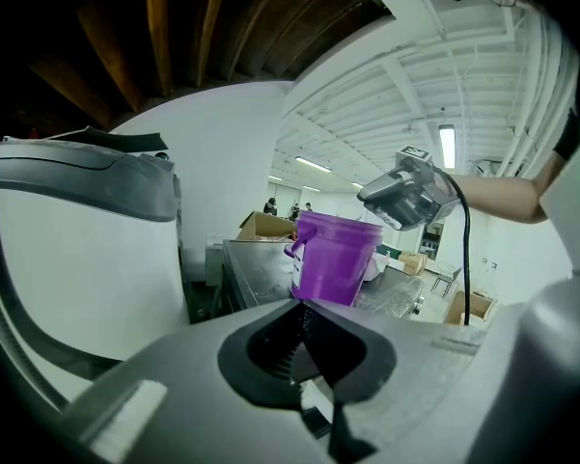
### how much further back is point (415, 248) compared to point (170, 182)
roughly 4.34 m

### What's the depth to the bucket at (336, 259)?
roughly 0.21 m

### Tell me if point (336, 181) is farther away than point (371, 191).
yes

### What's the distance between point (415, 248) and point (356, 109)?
roughly 5.56 m

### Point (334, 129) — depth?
roughly 2.30 m

